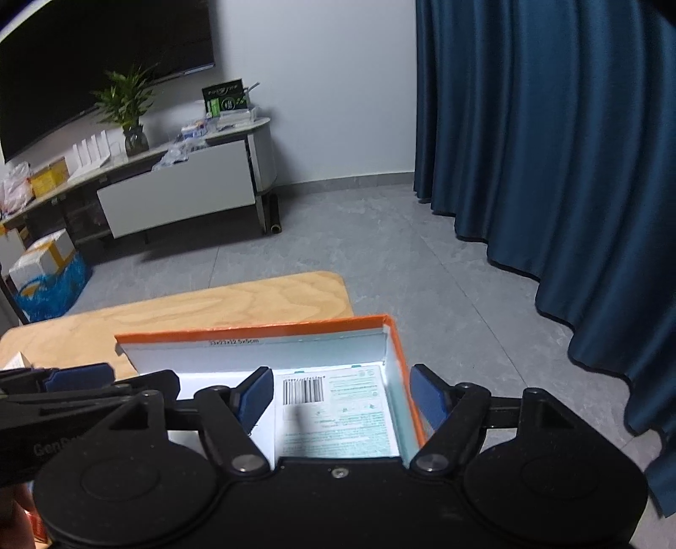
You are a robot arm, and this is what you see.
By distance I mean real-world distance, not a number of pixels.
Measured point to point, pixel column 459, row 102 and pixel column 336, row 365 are one hundred eight centimetres apart.
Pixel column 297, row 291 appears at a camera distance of thirty centimetres.
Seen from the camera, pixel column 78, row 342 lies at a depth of twenty-six centimetres.
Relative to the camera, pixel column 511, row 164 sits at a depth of seventy-three centimetres.
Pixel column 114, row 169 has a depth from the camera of eighty-six centimetres.
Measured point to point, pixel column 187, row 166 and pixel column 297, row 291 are eighty centimetres apart.
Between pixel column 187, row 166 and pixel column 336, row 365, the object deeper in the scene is pixel column 187, row 166.
